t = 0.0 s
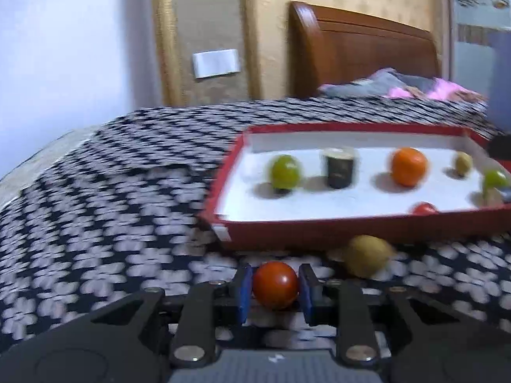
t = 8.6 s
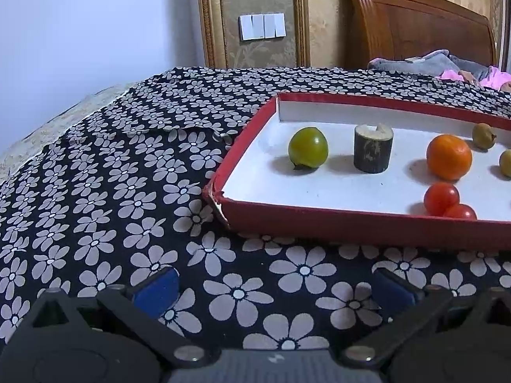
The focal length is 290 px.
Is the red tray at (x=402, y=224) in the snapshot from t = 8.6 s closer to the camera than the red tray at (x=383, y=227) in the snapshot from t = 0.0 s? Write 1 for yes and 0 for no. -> 1
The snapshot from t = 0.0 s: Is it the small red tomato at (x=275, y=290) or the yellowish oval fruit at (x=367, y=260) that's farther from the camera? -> yellowish oval fruit
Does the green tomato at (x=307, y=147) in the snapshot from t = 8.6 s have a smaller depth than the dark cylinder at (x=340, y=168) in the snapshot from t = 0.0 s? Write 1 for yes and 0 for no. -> 1
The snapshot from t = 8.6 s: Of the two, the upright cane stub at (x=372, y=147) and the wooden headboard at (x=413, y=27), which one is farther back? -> wooden headboard
